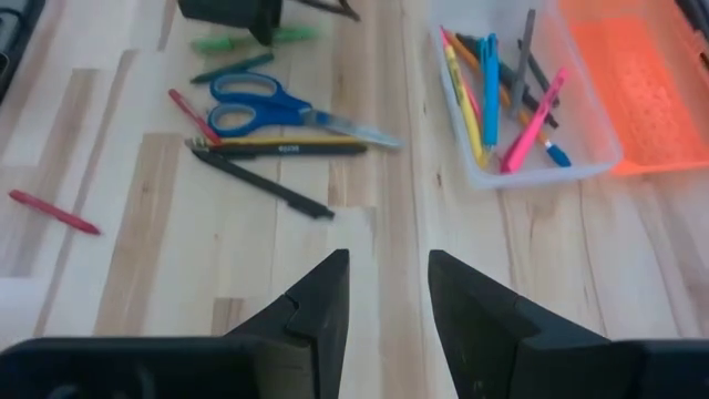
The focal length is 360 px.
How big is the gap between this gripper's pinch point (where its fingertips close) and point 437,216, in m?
0.22

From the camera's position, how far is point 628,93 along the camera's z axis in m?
0.37

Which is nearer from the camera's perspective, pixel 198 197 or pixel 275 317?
pixel 275 317

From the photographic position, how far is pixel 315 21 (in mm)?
398

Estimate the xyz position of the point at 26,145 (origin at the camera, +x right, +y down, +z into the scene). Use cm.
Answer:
(-30.5, -5.3, 33.0)

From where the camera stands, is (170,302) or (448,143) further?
(448,143)

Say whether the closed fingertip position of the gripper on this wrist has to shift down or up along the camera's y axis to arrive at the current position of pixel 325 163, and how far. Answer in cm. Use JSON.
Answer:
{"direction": "up", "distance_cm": 5.5}

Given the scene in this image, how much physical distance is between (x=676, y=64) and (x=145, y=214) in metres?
0.55

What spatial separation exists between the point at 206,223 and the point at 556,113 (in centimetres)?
34.7

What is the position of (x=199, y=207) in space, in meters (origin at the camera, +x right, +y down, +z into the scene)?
(-0.136, 0.004, 0.314)

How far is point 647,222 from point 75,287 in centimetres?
49.3

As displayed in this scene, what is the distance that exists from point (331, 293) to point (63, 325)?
30.7cm

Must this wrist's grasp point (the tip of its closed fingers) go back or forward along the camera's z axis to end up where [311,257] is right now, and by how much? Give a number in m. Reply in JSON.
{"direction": "forward", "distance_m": 0.192}

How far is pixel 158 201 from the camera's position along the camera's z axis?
315 mm

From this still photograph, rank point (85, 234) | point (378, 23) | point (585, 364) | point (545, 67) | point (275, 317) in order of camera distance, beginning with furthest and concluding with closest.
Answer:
point (378, 23) → point (545, 67) → point (85, 234) → point (275, 317) → point (585, 364)

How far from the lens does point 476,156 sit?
325 millimetres

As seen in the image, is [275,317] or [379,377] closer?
[275,317]

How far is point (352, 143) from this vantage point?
0.34 m

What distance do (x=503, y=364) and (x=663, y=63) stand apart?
1.563 feet

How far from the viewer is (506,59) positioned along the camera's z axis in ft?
1.26

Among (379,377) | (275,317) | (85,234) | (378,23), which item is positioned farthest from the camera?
(378,23)

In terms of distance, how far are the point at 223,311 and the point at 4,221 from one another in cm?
20.8

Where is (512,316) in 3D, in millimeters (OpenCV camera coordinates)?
(29, 21, 66)

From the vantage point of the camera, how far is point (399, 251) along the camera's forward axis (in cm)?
30.6

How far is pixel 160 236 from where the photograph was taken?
0.995 ft

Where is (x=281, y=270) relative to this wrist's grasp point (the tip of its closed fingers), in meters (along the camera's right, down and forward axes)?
(-0.071, 0.038, 0.187)

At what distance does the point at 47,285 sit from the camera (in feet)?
0.94
